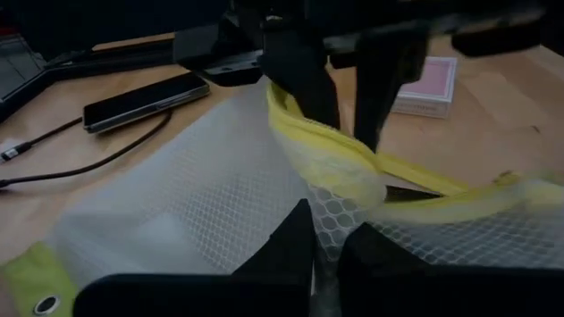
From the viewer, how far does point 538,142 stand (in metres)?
0.229

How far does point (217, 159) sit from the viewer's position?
0.676ft

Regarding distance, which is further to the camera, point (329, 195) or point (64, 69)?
point (64, 69)

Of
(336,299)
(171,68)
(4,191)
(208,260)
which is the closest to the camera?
(336,299)

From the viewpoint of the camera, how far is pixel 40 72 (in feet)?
1.623

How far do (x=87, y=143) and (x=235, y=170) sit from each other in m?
0.242

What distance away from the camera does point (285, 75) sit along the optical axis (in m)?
0.145

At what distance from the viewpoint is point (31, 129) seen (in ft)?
1.257

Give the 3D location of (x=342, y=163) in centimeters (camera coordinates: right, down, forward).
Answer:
(2.1, 0.2, 9.8)

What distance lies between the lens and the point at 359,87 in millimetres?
140

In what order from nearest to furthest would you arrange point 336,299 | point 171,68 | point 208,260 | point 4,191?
point 336,299
point 208,260
point 4,191
point 171,68

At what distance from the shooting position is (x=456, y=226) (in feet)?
0.448

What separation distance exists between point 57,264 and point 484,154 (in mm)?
334

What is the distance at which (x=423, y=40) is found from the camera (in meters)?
0.131

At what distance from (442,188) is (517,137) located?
10.0cm

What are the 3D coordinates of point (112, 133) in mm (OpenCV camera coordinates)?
(-201, -30, 342)

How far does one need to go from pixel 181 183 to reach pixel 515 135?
10.69 inches

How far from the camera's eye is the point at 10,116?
42.3 cm

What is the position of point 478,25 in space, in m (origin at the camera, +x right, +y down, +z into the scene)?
(0.088, -0.059, 0.127)

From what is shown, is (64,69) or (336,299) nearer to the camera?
(336,299)

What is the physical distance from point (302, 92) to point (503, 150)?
189 millimetres

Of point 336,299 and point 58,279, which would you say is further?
point 58,279

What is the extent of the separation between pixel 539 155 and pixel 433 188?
0.314 ft
